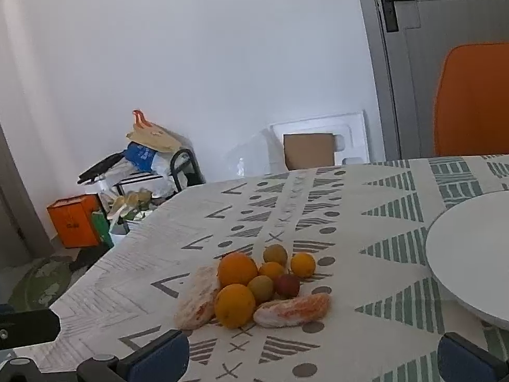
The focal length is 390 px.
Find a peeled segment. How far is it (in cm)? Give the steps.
Pixel: (295, 309)
Endpoints: (253, 319), (330, 305)
Size in pixels = √((330 - 253)² + (319 - 305)²) = 78 px
True size ≈ 6.9 cm
Distance = focal length × true size / size in pixels = 390 × 6.9 / 78 = 34.5 cm
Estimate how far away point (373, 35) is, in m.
1.526
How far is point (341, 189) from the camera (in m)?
0.545
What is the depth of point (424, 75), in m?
1.576
